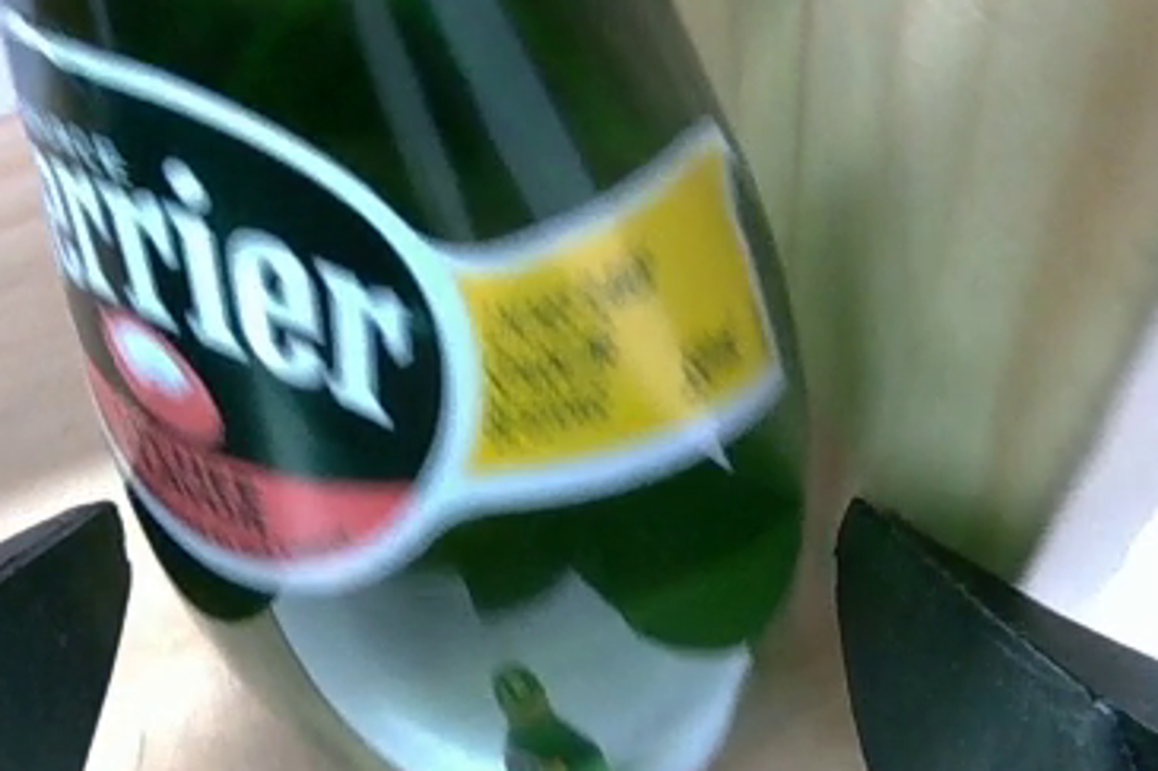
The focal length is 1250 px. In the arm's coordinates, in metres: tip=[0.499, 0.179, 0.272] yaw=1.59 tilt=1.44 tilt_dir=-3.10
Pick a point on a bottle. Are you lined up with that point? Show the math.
Bottle: pixel (420, 264)
Going straight down, the gripper lands at: (476, 541)
Gap right in the picture ≈ 0.013 m (measured parallel to the ground, though from here the point appears left of the landing spot)
Gap up in the picture ≈ -0.016 m (measured parallel to the ground, though from here the point appears above the landing spot)
Picture right, in the arm's axes = (cos(yaw), sin(yaw)) = (cos(1.59), sin(1.59)) = (-0.019, 1.000)
Picture up, in the arm's axes = (-sin(yaw), cos(yaw)) = (-1.000, -0.019)
Move = gap right × picture right + gap up × picture up = 0.013 × (-0.019, 1.000) + (-0.016) × (-1.000, -0.019) = (0.016, 0.013) m
Target = tip + move = (0.499, 0.179) + (0.016, 0.013) = (0.515, 0.192) m
Distance to move = √(0.016² + 0.013²) = 0.021 m
Lined up (within 0.02 m)? 0.021 ≥ 0.02, so no
